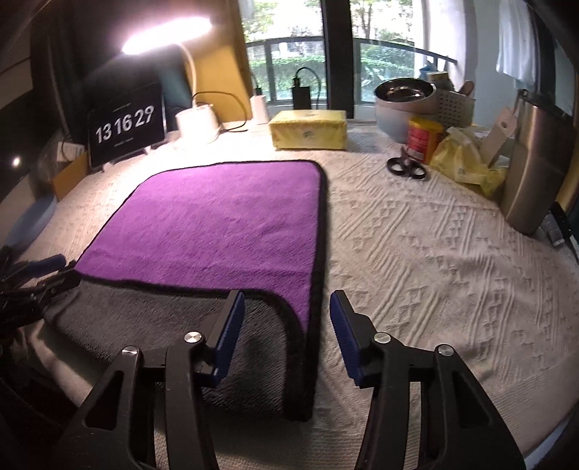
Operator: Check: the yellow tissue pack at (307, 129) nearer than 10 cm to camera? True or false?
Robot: False.
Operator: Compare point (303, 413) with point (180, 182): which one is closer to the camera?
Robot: point (303, 413)
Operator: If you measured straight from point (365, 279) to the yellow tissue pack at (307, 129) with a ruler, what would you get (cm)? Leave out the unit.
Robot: 25.3
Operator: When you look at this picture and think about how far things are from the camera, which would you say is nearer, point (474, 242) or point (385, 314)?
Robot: point (385, 314)
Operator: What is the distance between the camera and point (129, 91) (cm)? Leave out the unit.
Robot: 39.5
